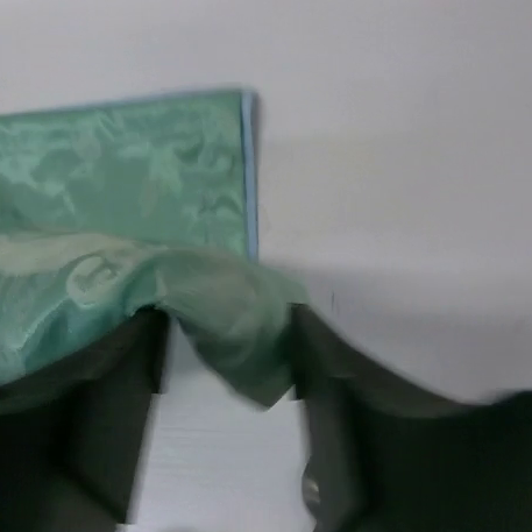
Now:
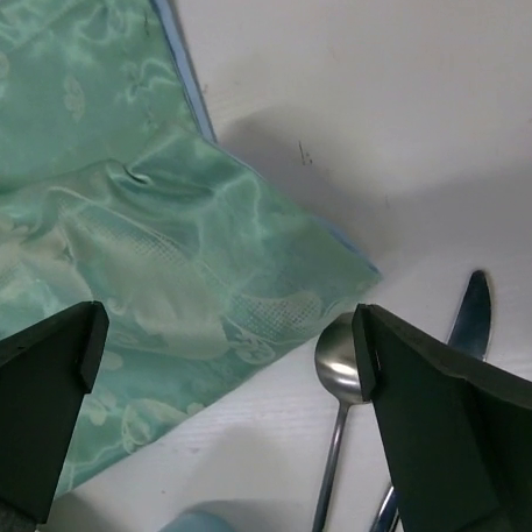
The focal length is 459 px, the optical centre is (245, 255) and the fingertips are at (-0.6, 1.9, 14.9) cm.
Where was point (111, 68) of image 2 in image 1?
[188, 188]
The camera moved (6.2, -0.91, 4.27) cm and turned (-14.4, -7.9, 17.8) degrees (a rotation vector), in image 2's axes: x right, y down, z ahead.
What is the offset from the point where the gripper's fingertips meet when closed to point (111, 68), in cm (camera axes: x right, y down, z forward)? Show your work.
In image 1: (188, 188)
Lens distortion: small
Without the rotation = (188, 188) rotated by (14.4, 7.9, -17.8) degrees = (212, 79)
Parallax in x = 212 - 111 = 101 px
Pixels from centre = 212 - 245 = -33 px
Depth = (focal length * move right - pixels from centre * move ahead) / parallax = (459 * 6.2 - (-33) * 4.27) / 101 = (2845.8 - (-140.91)) / 101 = 2986.71 / 101 = 29.6 cm
Right of the camera: about -8.8 cm
Down from the camera: about -12.2 cm
Offset = (right, down, depth) - fingertips = (-8.8, -12.2, 29.6) - (-0.6, 1.9, 14.9) = (-8.2, -14.1, 14.7) cm
Between the fingers? no
